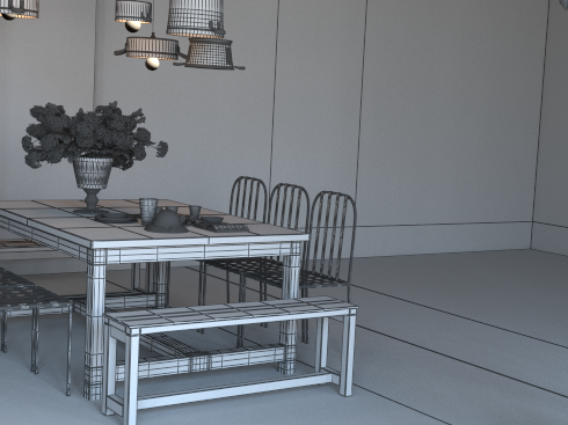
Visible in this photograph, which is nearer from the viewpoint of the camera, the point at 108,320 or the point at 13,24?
the point at 108,320

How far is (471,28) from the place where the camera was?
10.7 meters

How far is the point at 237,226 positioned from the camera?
5.57m

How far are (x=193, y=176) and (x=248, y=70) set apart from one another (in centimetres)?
109

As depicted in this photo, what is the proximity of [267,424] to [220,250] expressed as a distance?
3.32ft

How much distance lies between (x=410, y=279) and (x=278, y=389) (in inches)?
158

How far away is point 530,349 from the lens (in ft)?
21.5

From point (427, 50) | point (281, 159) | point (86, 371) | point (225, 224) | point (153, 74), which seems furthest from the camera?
point (427, 50)

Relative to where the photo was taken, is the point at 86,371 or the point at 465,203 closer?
the point at 86,371

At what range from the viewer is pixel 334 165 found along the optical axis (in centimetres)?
998

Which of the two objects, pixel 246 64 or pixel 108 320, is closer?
pixel 108 320

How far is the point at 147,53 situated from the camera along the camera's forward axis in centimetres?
651

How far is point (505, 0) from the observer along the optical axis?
10924mm

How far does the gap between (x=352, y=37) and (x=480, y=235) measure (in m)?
2.72

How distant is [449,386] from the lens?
5581 millimetres

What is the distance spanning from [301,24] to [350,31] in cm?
56

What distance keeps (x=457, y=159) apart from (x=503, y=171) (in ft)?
2.34

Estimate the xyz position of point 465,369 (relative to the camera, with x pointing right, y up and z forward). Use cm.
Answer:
(106, -93, 594)

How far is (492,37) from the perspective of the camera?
10875 millimetres

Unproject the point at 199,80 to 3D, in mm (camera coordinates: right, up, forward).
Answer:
(-725, 1153, 9118)

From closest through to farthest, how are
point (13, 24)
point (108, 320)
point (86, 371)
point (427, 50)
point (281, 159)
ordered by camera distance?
point (108, 320)
point (86, 371)
point (13, 24)
point (281, 159)
point (427, 50)

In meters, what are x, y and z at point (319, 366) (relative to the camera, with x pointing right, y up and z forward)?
(0.19, -0.82, 5.50)

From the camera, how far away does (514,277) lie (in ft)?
31.0
